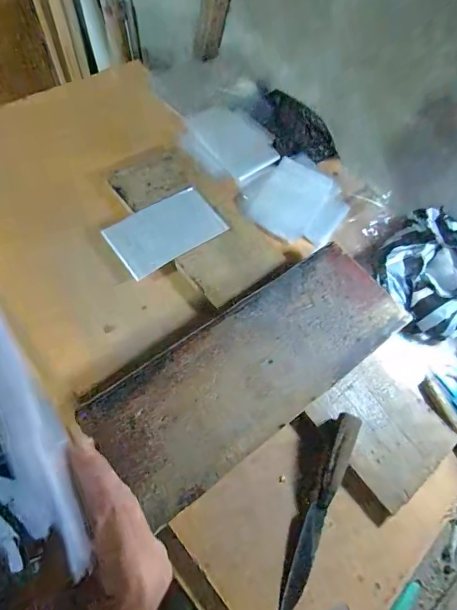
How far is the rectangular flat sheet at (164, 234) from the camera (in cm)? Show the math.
Edge pixels: (117, 257), (209, 205)
Physical span: about 17.8 cm
Span in the image = sqrt((209 - 117)^2 + (257 - 205)^2) = 106 px
Focal length: about 380 px
Distance from the camera = focal length * physical span / span in the image = 380 * 17.8 / 106 = 63.8 cm
